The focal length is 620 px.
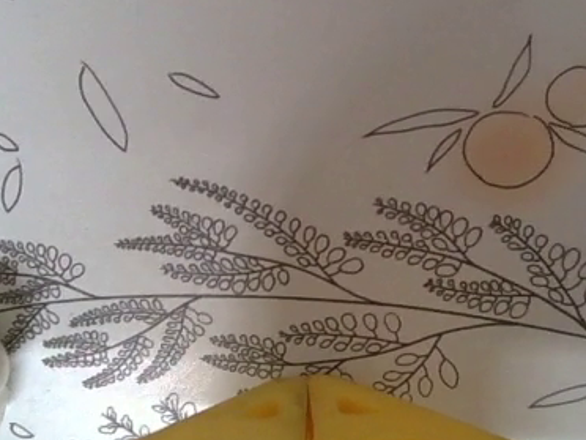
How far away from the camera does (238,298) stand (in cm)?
9.3

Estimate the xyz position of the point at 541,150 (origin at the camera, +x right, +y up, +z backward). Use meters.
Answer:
(0.033, 0.009, -0.080)

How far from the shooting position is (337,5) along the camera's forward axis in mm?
77

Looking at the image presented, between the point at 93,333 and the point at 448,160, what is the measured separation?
0.199 ft

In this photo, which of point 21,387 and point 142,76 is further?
point 21,387

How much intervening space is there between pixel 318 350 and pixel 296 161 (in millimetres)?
30

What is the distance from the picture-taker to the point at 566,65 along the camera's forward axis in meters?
0.08

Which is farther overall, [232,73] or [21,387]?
[21,387]

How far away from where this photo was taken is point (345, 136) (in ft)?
0.27

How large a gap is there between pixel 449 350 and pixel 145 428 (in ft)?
0.17

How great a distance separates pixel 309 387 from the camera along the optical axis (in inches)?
3.46

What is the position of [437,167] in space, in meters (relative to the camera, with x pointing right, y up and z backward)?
(0.019, 0.007, -0.083)

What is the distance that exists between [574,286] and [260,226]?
0.04 meters

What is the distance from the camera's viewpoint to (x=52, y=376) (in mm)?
103

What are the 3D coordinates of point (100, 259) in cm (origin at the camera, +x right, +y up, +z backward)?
(-2.9, -0.6, -9.4)

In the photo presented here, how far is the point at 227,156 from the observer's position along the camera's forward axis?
0.09m

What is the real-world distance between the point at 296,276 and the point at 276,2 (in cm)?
3.9

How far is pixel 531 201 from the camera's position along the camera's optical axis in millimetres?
83

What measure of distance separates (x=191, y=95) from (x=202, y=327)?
1.40 inches

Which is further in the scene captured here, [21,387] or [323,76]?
[21,387]

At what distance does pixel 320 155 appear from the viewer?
0.08 metres
